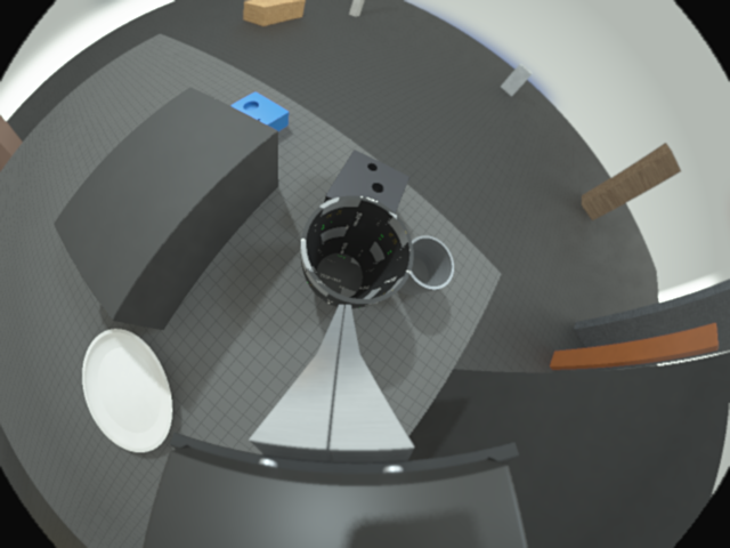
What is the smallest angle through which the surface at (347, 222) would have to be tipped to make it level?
83 deg
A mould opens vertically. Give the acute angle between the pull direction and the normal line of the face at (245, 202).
90 deg
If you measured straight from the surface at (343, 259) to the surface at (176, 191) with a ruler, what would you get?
7.5in
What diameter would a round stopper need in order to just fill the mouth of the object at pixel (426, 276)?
2.1in
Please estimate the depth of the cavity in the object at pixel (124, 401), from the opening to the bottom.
0.4in
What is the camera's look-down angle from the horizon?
68 deg
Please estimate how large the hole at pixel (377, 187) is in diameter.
0.6in
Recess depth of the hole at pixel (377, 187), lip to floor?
0.4in
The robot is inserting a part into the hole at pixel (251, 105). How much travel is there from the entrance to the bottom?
0.3in
